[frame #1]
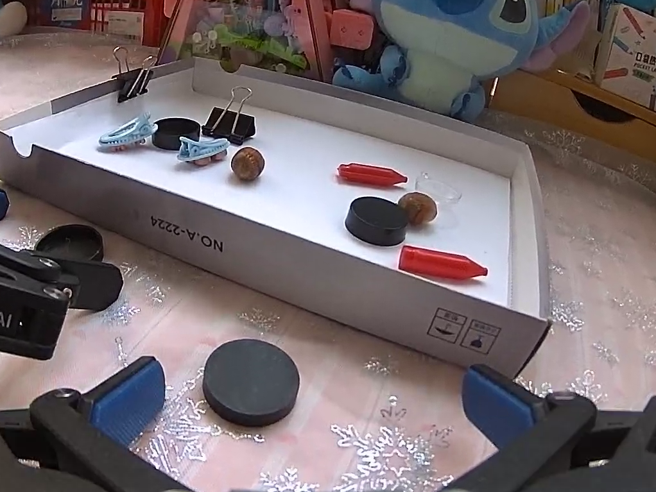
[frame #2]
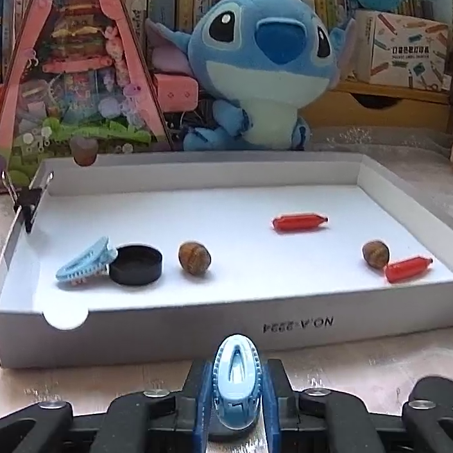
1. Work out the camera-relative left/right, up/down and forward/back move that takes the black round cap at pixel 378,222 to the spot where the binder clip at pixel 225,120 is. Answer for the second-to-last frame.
left by 97 mm, up by 77 mm, forward by 80 mm
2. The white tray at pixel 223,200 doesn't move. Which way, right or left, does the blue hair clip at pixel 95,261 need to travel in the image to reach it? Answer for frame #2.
right
